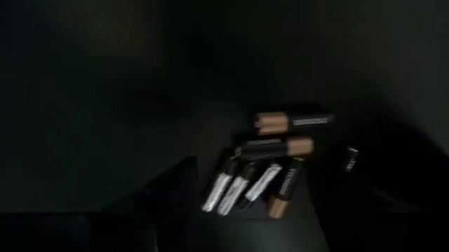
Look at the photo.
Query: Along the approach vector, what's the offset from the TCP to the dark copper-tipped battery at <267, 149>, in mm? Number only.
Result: 37
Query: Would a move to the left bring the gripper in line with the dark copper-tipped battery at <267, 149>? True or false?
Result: false
